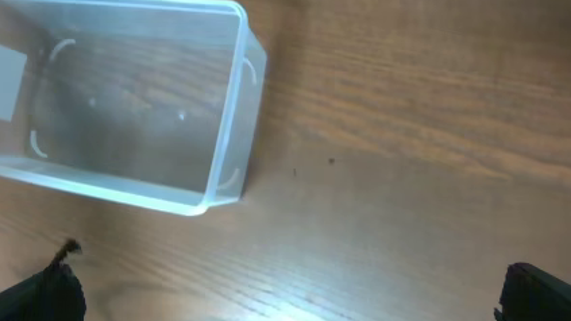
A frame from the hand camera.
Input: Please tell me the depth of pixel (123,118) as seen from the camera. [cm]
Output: 49.7 centimeters
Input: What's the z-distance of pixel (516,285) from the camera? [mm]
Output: 91 millimeters
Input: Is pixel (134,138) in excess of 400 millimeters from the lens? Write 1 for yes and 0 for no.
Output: 1
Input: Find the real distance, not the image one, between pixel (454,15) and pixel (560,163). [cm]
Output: 16.5 centimeters
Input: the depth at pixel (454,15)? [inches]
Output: 16.2 inches
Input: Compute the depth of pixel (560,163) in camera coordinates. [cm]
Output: 37.6 centimeters
